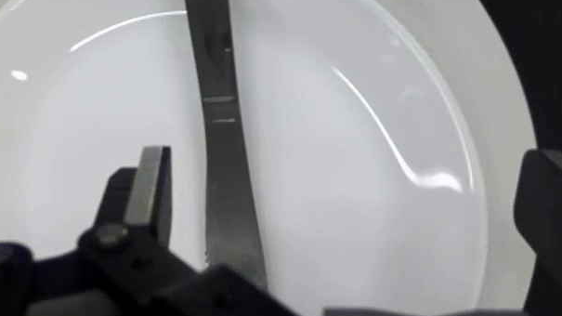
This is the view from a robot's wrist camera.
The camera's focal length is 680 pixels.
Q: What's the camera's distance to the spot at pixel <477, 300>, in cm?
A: ~23.1 centimeters
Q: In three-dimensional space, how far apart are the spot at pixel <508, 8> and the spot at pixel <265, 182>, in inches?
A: ~4.0 inches
